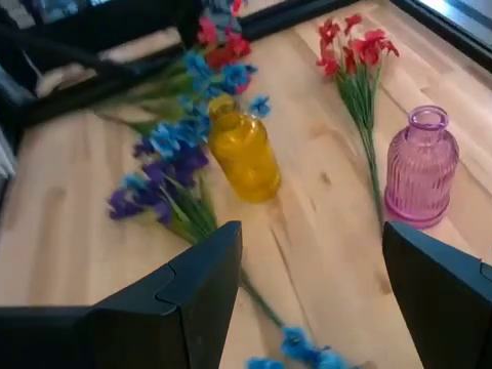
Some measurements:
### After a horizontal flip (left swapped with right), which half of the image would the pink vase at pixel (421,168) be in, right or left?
Left

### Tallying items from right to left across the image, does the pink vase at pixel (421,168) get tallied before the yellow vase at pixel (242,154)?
Yes

